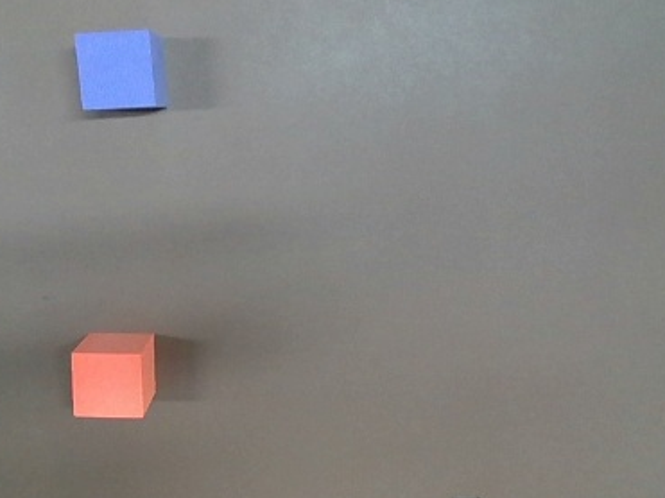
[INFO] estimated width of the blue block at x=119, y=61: 6.6 cm.
